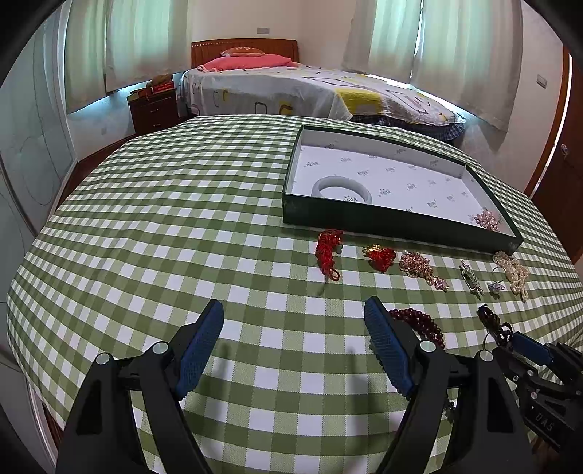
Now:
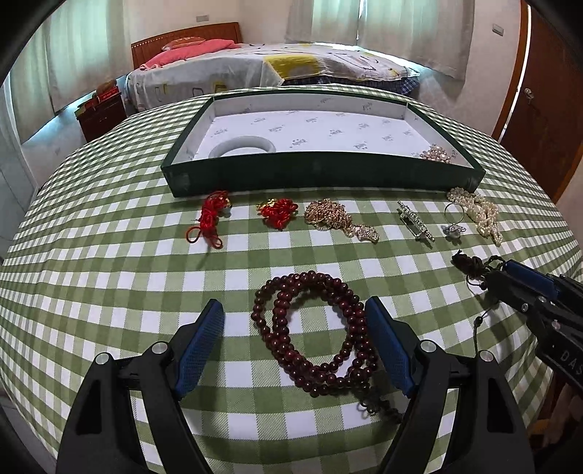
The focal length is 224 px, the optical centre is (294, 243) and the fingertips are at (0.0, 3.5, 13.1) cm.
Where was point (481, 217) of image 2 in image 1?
[514, 278]
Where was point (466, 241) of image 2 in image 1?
[502, 296]
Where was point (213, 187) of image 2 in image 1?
[325, 223]
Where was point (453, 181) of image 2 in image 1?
[498, 245]
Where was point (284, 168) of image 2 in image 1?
[386, 221]
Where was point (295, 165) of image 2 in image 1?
[394, 220]
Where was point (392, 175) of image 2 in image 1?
[459, 238]
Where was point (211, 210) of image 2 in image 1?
[329, 246]
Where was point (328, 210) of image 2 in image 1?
[418, 262]
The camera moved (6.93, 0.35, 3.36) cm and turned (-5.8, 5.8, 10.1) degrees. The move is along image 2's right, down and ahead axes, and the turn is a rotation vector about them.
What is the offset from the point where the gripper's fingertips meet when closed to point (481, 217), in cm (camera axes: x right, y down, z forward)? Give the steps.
Same point in image 1: (514, 278)
Lens distortion: too large to triangulate
Depth by eye ≈ 16.6 cm
Right of the camera ≈ 18.8 cm
Down from the camera ≈ -2.6 cm
From the fingertips = (right, down, depth) - fingertips = (18.8, -2.6, 16.6) - (0.0, 3.5, 13.1) = (18.8, -6.1, 3.5) cm
Between the fingers? no
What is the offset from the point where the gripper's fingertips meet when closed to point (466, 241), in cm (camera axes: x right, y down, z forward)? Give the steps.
Same point in image 1: (502, 296)
Lens distortion: too large to triangulate
Depth by eye ≈ 15.6 cm
Right of the camera ≈ 15.3 cm
Down from the camera ≈ -0.2 cm
From the fingertips = (right, down, depth) - fingertips = (15.3, -0.2, 15.6) - (0.0, 3.5, 13.1) = (15.3, -3.7, 2.5) cm
Between the fingers? no
